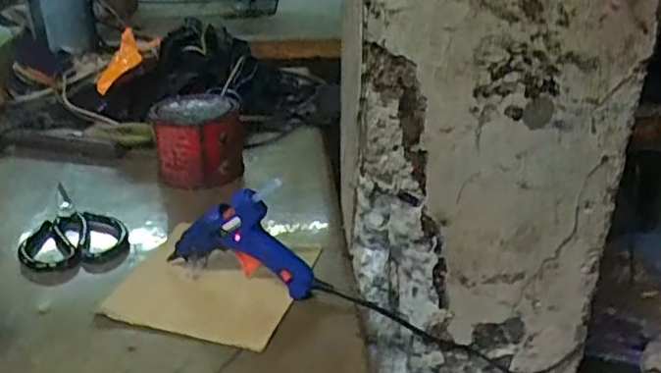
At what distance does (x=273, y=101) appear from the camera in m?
1.05

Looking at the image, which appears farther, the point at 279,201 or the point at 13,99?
the point at 13,99

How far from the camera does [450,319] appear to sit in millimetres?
568

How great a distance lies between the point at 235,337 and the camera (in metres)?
0.54

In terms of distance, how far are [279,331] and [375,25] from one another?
259mm

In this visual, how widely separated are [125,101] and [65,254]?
35.9 cm

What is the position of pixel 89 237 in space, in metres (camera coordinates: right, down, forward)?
(-0.251, 0.053, 0.676)

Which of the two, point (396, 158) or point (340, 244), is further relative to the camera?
point (340, 244)

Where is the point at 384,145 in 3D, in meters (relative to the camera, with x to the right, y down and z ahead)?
(0.042, -0.032, 0.504)

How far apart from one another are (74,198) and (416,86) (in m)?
0.47

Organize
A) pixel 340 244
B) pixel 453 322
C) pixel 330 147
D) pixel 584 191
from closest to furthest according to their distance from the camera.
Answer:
pixel 584 191 < pixel 453 322 < pixel 340 244 < pixel 330 147

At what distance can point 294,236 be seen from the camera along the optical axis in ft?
2.18

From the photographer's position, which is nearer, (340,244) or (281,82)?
(340,244)

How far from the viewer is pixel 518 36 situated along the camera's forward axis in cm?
46.2

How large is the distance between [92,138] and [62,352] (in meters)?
0.46

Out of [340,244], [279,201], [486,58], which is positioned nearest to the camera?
[486,58]

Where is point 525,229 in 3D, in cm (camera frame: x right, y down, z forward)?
(15.9, 3.5, 52.9)

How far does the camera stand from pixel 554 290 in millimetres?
559

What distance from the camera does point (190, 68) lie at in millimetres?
1051

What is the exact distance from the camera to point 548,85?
0.47 meters

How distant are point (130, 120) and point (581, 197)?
2.214 feet

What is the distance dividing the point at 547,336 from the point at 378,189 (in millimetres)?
209

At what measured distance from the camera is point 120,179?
2.793 feet
